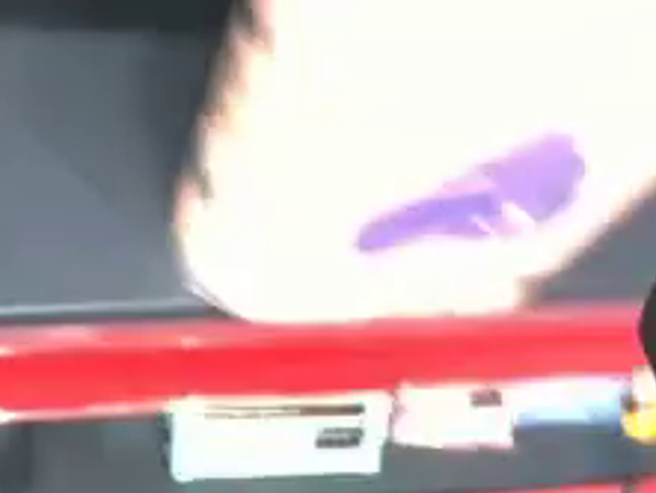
Query: I'm checking: the pack at [532, 37] further than 10 cm from the camera? Format: JSON
Result: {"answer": true}
Query: Do you think the spot at pixel [342, 236] or the spot at pixel [167, 203] is closer to the camera? Format: JSON
Result: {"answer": "spot at pixel [342, 236]"}
Query: Find the depth of the spot at pixel [461, 90]. Report lengths in cm. No need to be exact. Format: JSON
Result: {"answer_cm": 27}
